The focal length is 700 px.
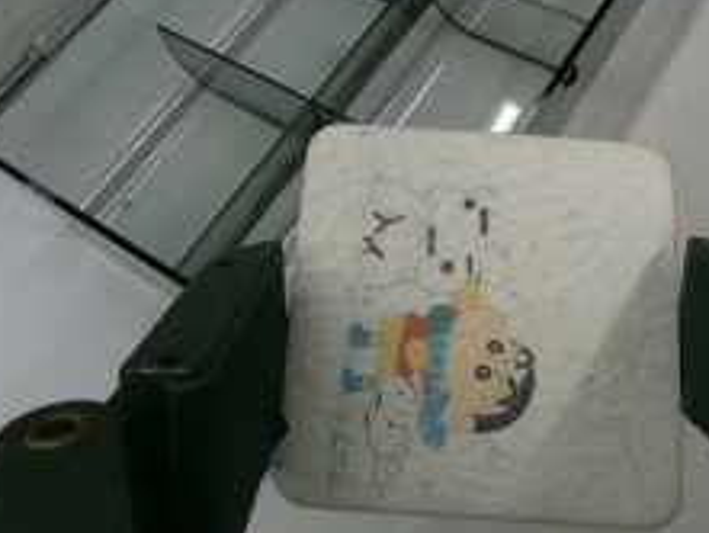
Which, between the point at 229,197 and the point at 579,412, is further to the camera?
the point at 229,197

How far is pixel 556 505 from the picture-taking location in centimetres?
8.5

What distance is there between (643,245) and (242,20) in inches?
7.59

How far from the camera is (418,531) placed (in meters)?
0.171

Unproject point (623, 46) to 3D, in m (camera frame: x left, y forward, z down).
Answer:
(-0.087, 0.215, -0.071)

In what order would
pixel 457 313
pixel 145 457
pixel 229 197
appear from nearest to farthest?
1. pixel 145 457
2. pixel 457 313
3. pixel 229 197

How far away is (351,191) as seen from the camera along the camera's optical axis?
0.095 meters

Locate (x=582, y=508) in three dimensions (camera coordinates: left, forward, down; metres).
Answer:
(-0.028, 0.085, 0.030)

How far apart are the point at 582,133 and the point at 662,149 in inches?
0.95

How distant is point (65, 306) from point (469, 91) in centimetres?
13.8

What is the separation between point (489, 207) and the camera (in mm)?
93

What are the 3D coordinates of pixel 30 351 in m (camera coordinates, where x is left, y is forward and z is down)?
(0.092, 0.210, 0.024)

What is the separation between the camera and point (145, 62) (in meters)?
0.245

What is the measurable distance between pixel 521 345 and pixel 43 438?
5.5 centimetres

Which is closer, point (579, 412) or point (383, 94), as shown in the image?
point (579, 412)

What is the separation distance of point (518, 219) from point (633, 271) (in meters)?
0.017

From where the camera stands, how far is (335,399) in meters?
0.090

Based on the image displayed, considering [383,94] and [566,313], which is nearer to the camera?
[566,313]

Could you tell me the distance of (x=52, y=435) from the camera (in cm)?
6.8

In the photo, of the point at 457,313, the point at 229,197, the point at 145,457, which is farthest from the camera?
the point at 229,197

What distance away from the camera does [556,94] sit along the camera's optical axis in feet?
0.534

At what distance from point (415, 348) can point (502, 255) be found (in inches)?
0.66

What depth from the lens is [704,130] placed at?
0.198 metres
